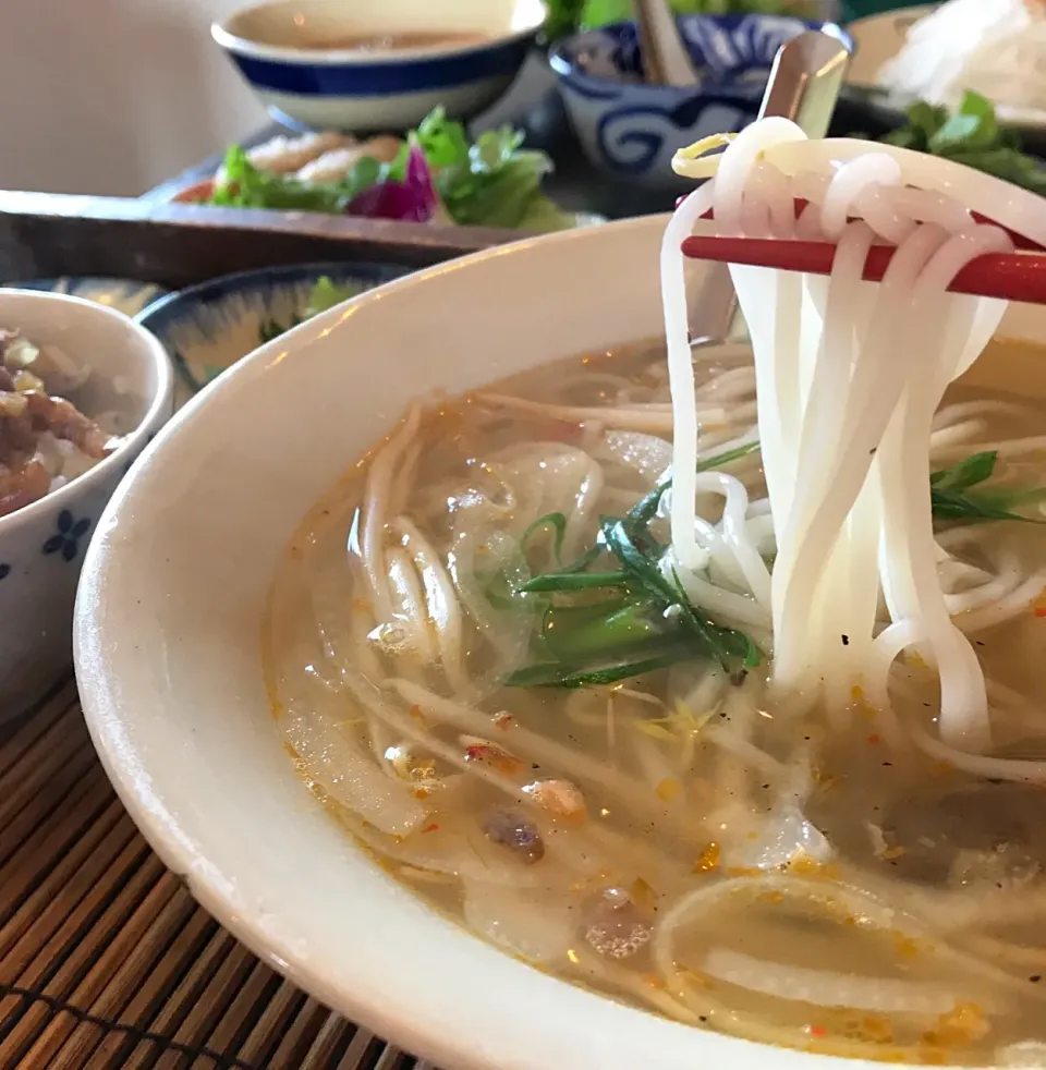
How long is the small blue and white bowl located at (x=669, y=111) at its longest point? Reply in plain English. Answer: Lengthwise, the small blue and white bowl located at (x=669, y=111) comes in at around 103mm.
